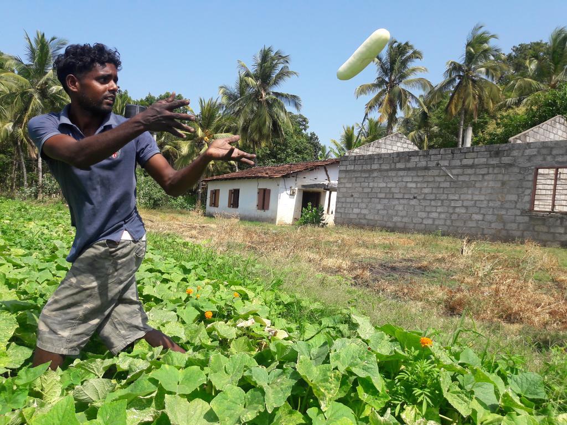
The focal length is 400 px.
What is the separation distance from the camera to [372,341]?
6.75 feet

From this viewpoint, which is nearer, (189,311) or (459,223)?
(189,311)

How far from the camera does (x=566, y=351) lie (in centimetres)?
299

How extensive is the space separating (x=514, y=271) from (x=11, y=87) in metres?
25.1

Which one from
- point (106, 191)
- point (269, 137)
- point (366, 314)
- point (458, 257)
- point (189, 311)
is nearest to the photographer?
point (106, 191)

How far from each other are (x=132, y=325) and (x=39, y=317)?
43cm

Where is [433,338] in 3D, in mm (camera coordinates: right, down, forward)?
(971, 814, 2613)

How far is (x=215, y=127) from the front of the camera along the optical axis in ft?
85.4

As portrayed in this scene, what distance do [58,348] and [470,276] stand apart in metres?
5.29

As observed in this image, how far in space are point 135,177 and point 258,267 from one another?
2888mm

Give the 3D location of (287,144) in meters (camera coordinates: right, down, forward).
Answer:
(0.28, -5.34, 31.61)

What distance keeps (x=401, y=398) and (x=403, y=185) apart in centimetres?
1175

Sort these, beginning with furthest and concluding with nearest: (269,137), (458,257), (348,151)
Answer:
(269,137)
(348,151)
(458,257)

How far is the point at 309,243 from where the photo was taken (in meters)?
8.59

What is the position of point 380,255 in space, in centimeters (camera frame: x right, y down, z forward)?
(189, 84, 788)

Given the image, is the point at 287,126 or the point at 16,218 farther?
the point at 287,126

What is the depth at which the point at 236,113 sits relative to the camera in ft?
83.1

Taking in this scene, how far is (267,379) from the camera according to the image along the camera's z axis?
1.66m

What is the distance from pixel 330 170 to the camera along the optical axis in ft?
66.8

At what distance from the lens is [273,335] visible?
246cm

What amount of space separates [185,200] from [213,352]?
84.4 feet

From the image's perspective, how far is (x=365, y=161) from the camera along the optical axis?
14023mm

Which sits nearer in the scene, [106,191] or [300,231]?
[106,191]
